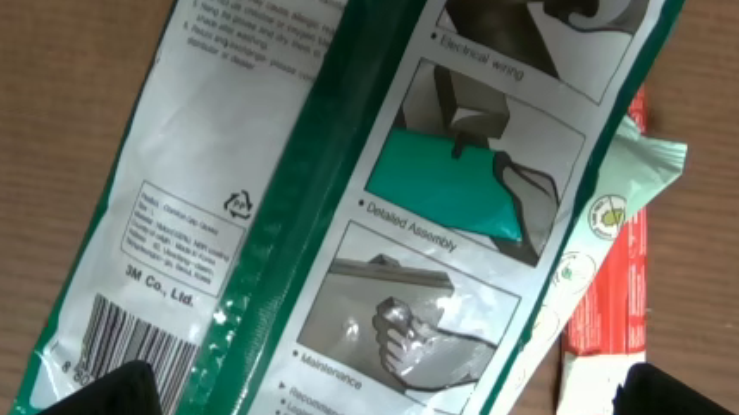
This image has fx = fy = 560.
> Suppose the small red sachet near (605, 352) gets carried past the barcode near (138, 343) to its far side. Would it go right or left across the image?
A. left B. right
A
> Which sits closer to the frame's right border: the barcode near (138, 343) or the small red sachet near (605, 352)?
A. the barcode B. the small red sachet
B
